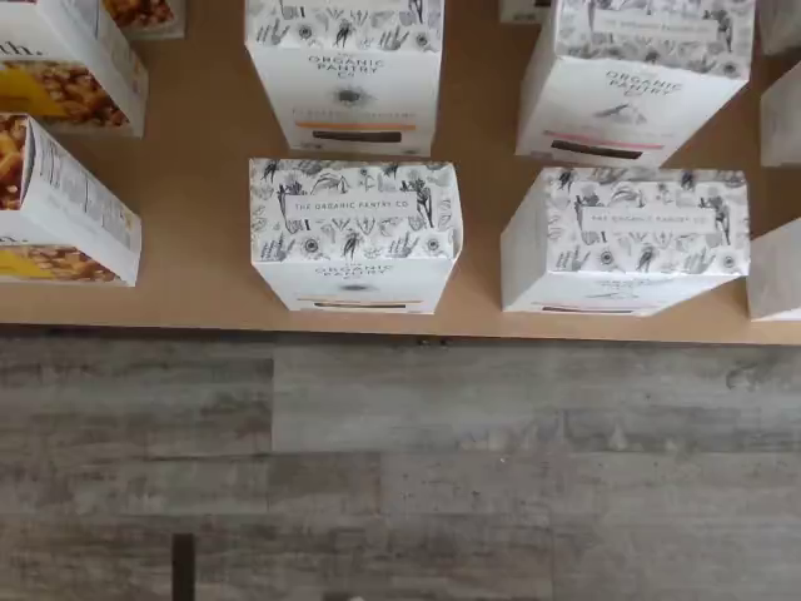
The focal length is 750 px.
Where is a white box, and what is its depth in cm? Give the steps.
Position in the image: (352, 237)
Edge pixels: (251, 234), (463, 239)
Apparent span = √((463 − 251)² + (239 − 234)²) = 212 px
Actual span ≈ 12.4 cm
Distance from the camera = focal length × actual span / apparent span = 750 × 12.4 / 212 = 43.9 cm
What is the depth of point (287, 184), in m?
0.44
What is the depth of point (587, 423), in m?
0.68
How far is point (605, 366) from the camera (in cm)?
69.1
